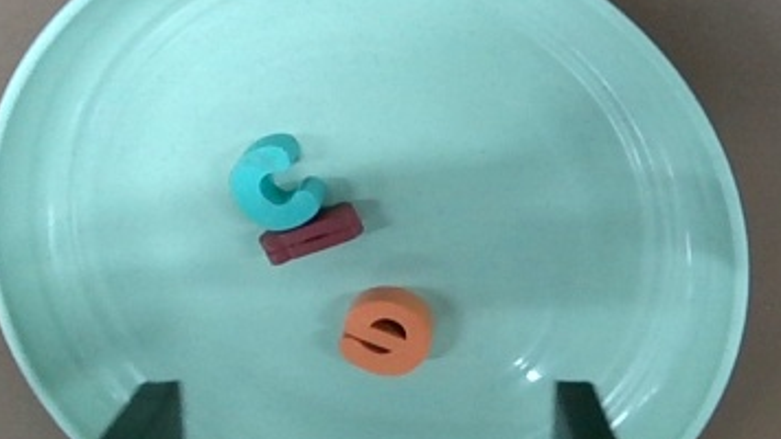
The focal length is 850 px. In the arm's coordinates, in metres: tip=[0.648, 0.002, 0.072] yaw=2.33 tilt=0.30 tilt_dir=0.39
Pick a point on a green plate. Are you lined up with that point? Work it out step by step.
Green plate: pixel (529, 163)
Spot straight below the gripper: (412, 226)
Error right in the image ≈ 0.031 m
Error up in the image ≈ 0.020 m
Image right, in the arm's axes = (cos(yaw), sin(yaw)) = (cos(2.33), sin(2.33)) = (-0.688, 0.725)
Image up, in the arm's axes = (-sin(yaw), cos(yaw)) = (-0.725, -0.688)
Move = error right × image right + error up × image up = 0.031 × (-0.688, 0.725) + 0.020 × (-0.725, -0.688) = (-0.036, 0.009) m
Goal = tip + move = (0.648, 0.002) + (-0.036, 0.009) = (0.612, 0.011) m
Distance to move = √((-0.036)² + 0.009²) = 0.037 m
Lined up (within 0.02 m)? 0.037 ≥ 0.02, so no
